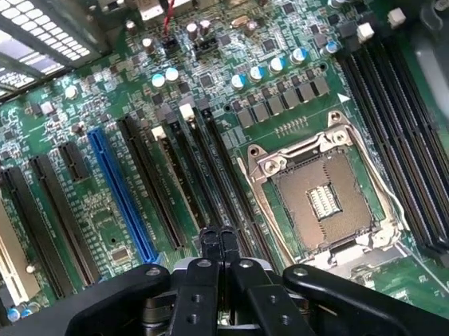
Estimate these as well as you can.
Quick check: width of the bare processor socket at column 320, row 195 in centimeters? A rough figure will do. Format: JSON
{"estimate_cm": 5}
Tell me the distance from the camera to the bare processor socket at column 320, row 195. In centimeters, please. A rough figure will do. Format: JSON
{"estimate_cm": 20}
